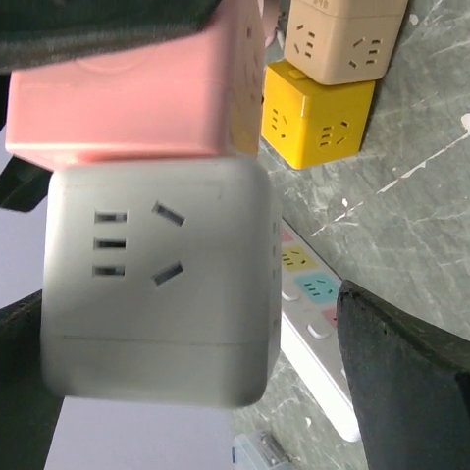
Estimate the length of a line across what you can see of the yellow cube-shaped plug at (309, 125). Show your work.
Actual size ≈ 6.0 cm
Edge pixels: (299, 168), (319, 85)
Size in pixels = sqrt((319 - 299)^2 + (168 - 85)^2) = 85 px
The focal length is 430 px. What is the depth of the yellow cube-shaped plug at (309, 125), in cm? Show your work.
Depth = focal length * actual size / size in pixels = 430 * 6.0 / 85 = 30.4 cm
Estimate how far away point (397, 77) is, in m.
0.288
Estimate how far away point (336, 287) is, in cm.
36.5
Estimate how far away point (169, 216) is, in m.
0.098
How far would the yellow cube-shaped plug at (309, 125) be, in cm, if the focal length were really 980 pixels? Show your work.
Depth = focal length * actual size / size in pixels = 980 * 6.0 / 85 = 69.2 cm
